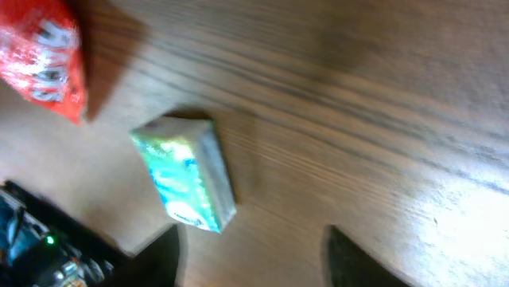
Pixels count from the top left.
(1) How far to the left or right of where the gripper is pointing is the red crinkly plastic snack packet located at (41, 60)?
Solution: 140 millimetres to the left.
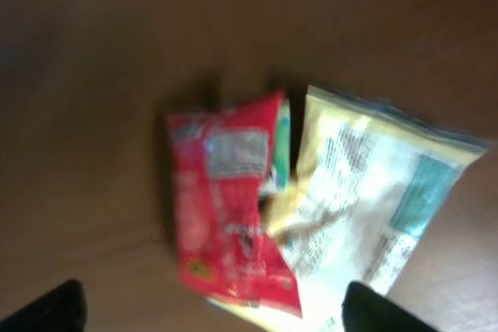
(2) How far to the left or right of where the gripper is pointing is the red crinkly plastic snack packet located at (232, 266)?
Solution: 13 millimetres to the right.
